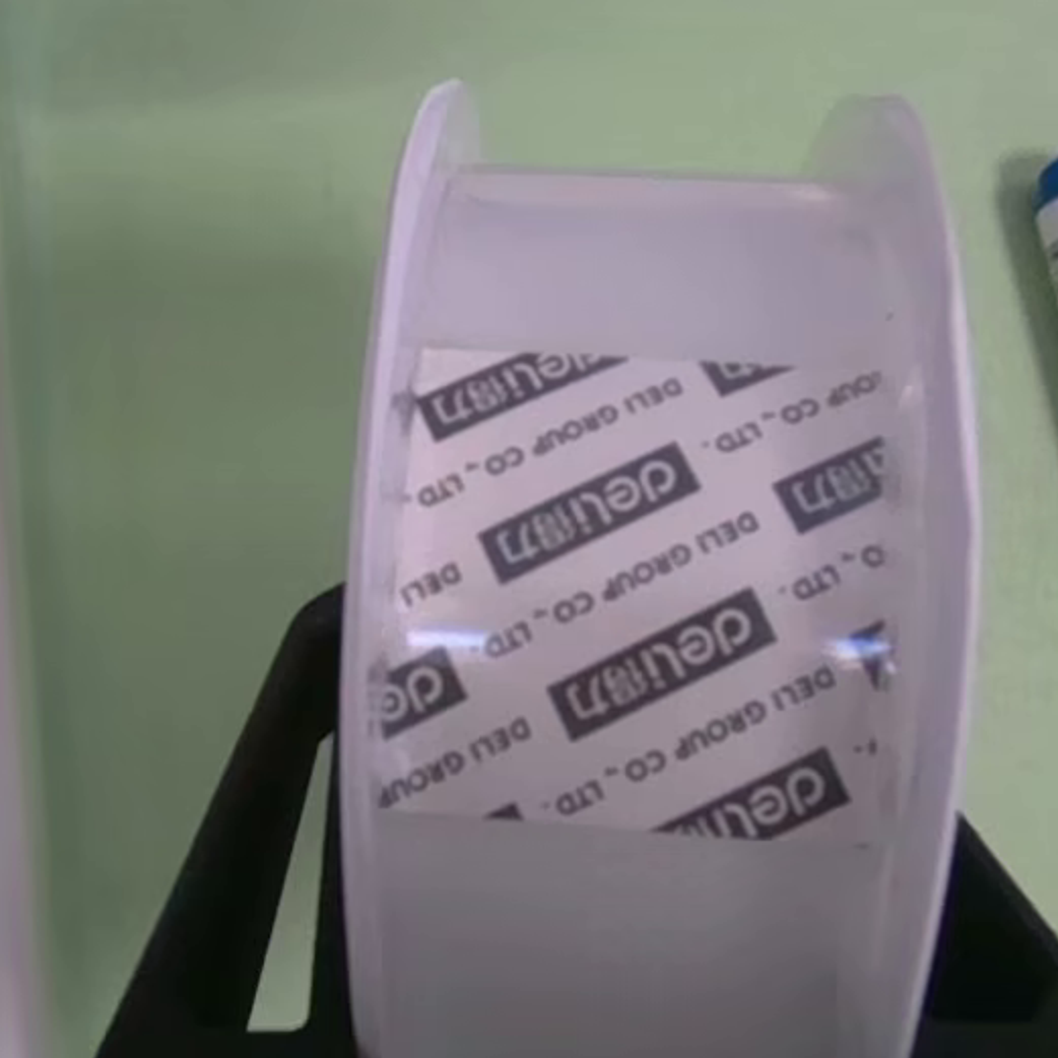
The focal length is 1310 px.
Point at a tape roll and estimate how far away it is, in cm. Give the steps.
Pixel: (667, 537)
Opposite edges: (344, 691), (960, 730)
Size in pixels = sqrt((960 - 344)^2 + (730 - 691)^2) = 617 px
Physical size ≈ 5.7 cm
Distance = focal length * physical size / size in pixels = 1310 * 5.7 / 617 = 12.1 cm
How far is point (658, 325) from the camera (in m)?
0.13
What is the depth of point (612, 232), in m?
0.14
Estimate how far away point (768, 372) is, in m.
0.13
